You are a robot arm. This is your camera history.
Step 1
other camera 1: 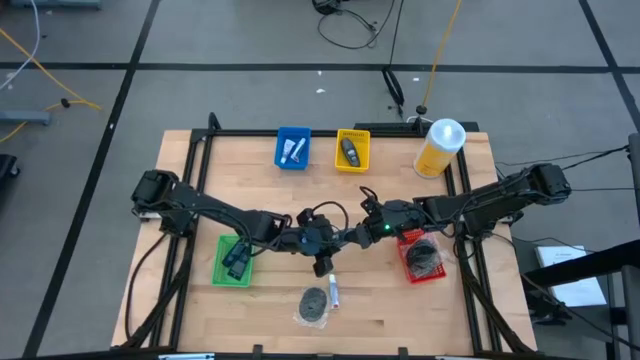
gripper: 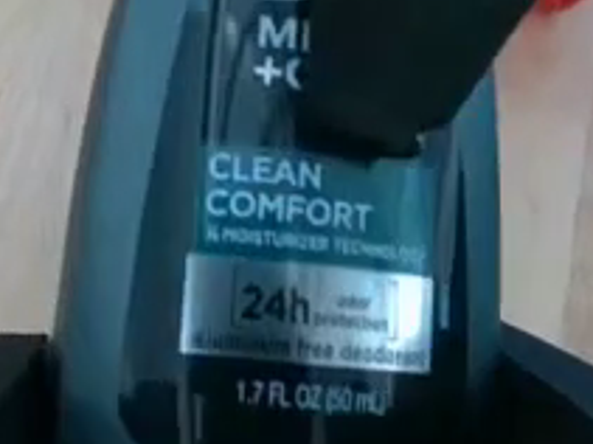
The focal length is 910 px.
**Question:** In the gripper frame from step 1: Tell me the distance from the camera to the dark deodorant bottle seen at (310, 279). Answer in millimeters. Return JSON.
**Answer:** {"estimate_mm": 84}

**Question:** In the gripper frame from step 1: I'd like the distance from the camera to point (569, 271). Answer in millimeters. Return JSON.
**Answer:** {"estimate_mm": 301}

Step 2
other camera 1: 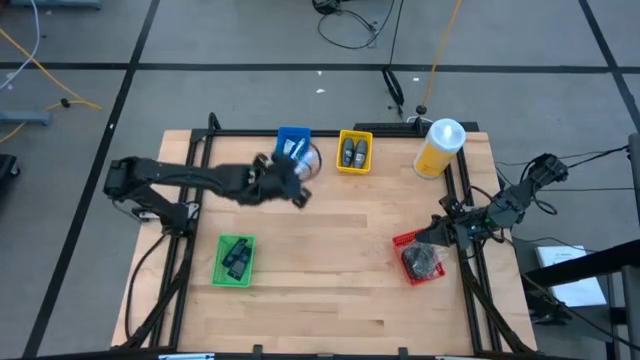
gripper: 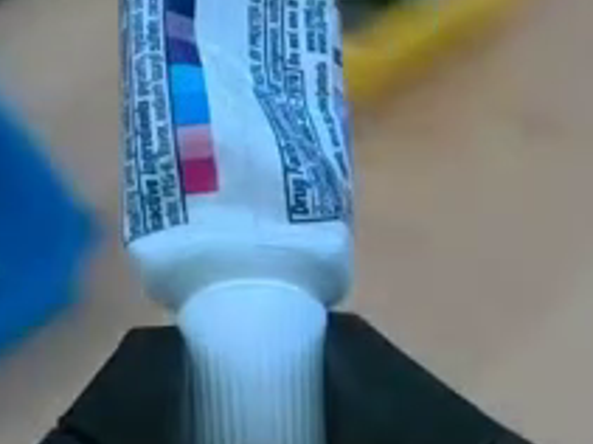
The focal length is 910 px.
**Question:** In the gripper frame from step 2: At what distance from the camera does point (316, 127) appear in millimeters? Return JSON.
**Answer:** {"estimate_mm": 111}

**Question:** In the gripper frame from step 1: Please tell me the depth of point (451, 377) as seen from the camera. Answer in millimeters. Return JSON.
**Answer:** {"estimate_mm": 89}

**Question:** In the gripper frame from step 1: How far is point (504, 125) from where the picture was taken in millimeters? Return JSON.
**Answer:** {"estimate_mm": 322}

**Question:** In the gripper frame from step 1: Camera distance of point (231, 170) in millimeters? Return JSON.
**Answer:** {"estimate_mm": 84}

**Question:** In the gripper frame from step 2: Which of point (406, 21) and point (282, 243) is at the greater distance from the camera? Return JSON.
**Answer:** {"estimate": "point (406, 21)"}

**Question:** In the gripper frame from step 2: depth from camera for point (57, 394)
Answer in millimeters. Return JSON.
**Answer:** {"estimate_mm": 312}

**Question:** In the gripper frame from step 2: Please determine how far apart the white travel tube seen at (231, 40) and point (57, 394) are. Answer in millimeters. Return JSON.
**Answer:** {"estimate_mm": 229}

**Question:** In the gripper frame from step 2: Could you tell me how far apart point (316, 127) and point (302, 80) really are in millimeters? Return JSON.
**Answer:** {"estimate_mm": 7}

